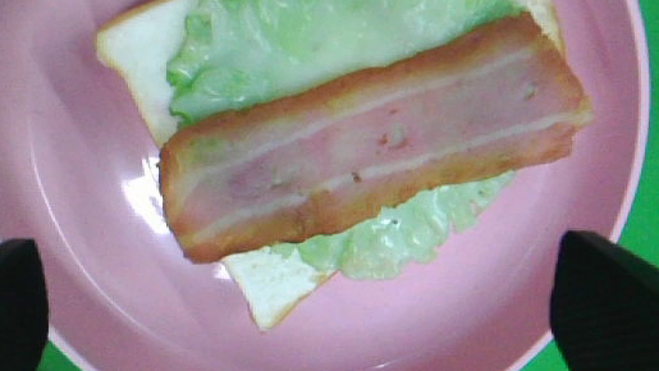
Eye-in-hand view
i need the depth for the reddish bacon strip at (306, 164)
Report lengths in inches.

7.5

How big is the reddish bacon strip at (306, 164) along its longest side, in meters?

0.132

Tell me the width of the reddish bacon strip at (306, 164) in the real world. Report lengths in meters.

0.043

